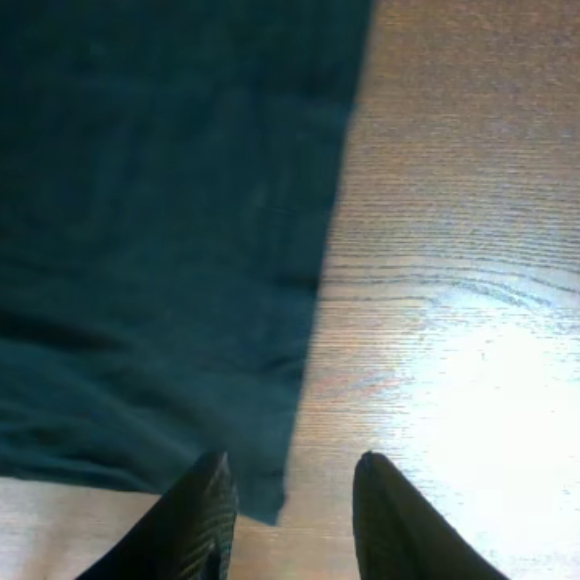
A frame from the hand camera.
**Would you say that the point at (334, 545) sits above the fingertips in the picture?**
No.

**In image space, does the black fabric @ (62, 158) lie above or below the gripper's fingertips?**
Above.

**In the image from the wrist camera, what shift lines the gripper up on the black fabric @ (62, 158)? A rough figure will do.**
Left 12 centimetres, then up 2 centimetres.

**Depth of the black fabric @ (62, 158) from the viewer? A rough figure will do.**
Approximately 26 centimetres.

